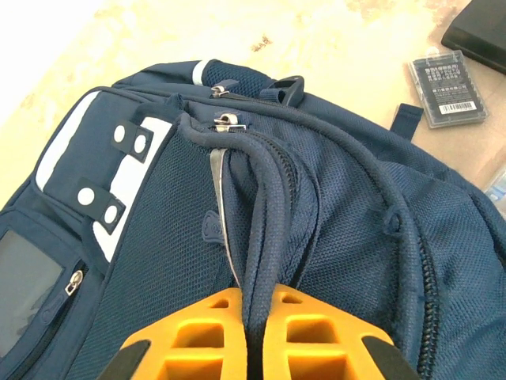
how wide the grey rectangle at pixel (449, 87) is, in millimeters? Around 57 mm.
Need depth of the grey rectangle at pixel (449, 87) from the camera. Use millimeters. Around 327 mm.
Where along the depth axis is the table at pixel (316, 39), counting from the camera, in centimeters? Around 38.4 cm.
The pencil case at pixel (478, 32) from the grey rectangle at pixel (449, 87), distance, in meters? Around 0.070 m.
